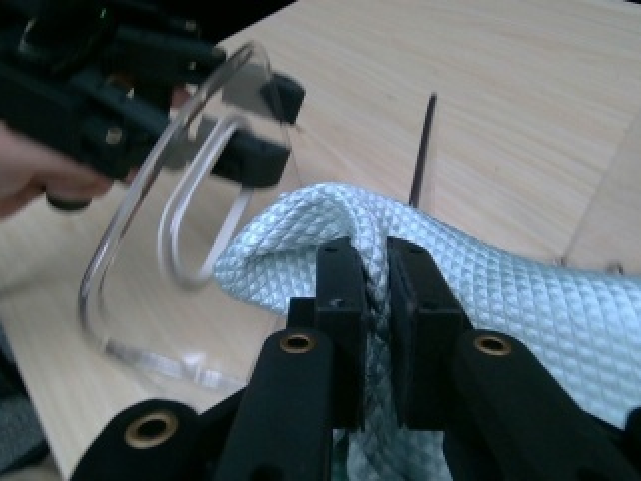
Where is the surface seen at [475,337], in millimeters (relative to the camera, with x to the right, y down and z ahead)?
(24, 15, 68)

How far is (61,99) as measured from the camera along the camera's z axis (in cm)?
15.9

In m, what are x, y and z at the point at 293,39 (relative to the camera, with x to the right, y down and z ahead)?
(-0.029, -0.221, 0.476)

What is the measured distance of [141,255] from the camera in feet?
1.034

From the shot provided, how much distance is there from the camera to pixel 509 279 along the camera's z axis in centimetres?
10.7

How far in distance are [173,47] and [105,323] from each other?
0.590ft

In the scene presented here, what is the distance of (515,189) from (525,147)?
4.6 cm

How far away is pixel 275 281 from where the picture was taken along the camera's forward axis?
0.430 feet

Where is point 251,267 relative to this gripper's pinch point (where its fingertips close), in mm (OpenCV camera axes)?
(-30, 1, 16)

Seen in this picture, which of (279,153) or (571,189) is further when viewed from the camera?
(571,189)

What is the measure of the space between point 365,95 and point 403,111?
0.142ft

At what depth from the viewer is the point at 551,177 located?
0.304 m

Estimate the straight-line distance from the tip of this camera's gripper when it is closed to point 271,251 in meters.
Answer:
0.027

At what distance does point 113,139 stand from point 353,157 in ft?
0.702

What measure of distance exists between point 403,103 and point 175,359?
0.906 feet

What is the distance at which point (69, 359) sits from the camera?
27.2cm

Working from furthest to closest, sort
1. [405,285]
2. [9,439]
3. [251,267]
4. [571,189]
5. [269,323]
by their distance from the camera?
[9,439], [571,189], [269,323], [251,267], [405,285]

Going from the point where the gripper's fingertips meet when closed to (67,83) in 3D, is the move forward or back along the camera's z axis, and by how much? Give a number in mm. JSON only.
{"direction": "forward", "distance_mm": 56}

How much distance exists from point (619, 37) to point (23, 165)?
47.7 centimetres

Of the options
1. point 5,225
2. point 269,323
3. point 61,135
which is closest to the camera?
point 61,135

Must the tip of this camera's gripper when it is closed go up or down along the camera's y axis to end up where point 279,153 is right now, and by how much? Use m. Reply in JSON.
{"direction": "up", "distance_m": 0.043}

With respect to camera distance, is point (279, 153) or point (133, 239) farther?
point (133, 239)

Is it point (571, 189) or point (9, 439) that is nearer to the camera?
point (571, 189)

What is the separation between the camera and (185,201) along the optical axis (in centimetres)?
17.2

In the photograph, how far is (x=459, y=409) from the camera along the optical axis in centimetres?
6.3

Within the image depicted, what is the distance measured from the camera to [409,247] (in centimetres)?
9.7

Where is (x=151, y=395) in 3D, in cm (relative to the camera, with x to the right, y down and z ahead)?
(-9.7, 8.9, 24.9)
